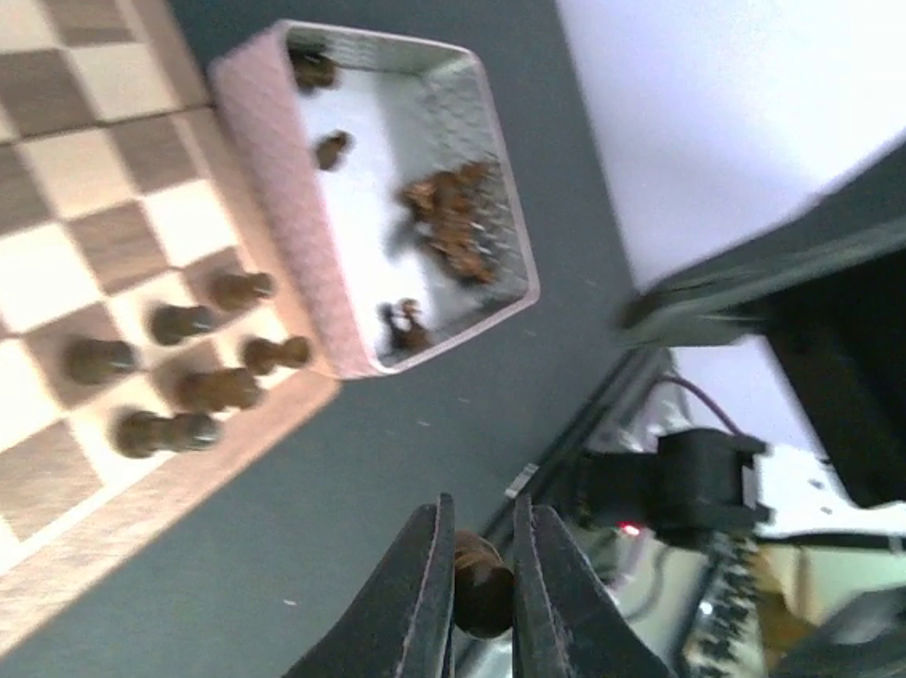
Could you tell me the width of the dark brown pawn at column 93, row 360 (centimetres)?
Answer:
Around 1.4 centimetres across.
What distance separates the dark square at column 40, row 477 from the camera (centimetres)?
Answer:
Somewhere near 20.1 centimetres.
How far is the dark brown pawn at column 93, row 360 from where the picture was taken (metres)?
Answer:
Roughly 0.203 metres.
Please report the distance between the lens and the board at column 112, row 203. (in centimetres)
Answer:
23.0 centimetres, roughly.
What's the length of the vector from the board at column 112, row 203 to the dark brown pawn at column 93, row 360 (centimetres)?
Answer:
I get 6.3 centimetres.
